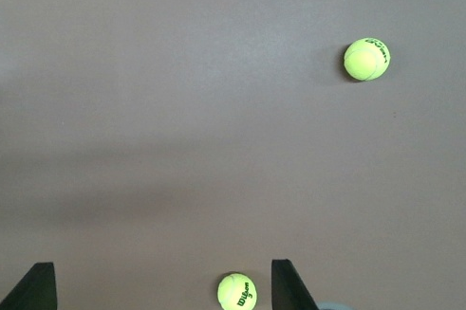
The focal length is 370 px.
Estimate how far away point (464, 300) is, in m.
0.665
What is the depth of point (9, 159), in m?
0.672
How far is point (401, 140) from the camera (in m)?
0.633
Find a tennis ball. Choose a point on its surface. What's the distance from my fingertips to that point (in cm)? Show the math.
Where the fingertips would meet: at (164, 265), depth ≈ 16.4 cm
Tennis ball: at (366, 57), depth ≈ 57.2 cm
Ahead = object depth − fingertip depth = 57.2 − 16.4 = 40.8 cm
Right of the fingertips ≈ 29.0 cm
Down from the fingertips ≈ -17.7 cm
Straight-line distance = √(ahead² + right² + down²) = √(40.8² + 29.0² + (-17.7)²) = 53.1 cm
